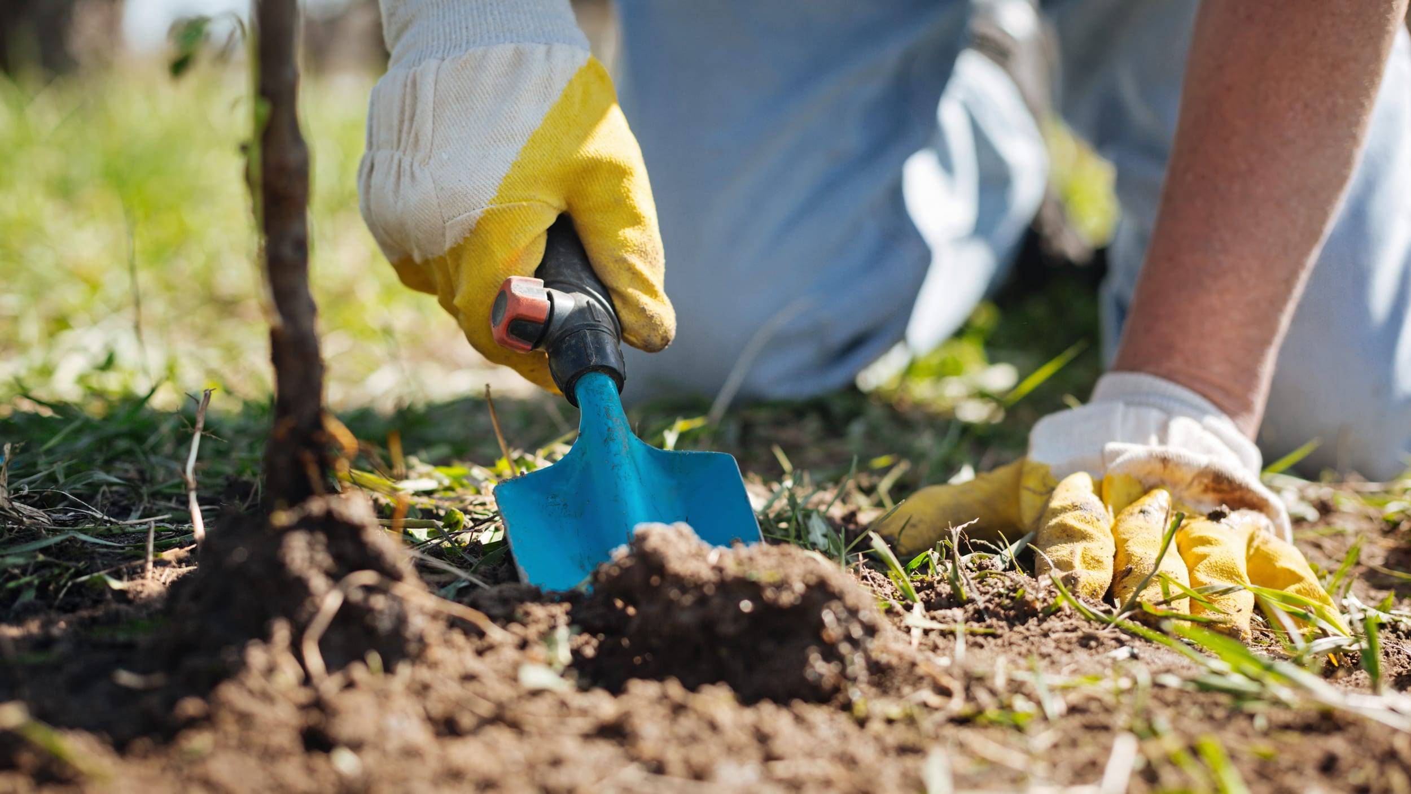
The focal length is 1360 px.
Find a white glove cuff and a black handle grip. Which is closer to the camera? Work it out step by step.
White glove cuff: at (1177, 407), depth ≈ 56.2 cm
Black handle grip: at (562, 314), depth ≈ 48.1 cm
Comparison: 48.1 < 56.2
Closer to the camera: black handle grip
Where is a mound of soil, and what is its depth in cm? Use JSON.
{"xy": [727, 618], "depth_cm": 40.0}
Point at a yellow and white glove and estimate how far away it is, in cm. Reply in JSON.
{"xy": [1132, 505], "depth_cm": 52.5}
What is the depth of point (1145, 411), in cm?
56.2
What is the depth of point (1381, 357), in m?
0.701
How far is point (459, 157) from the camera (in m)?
0.507
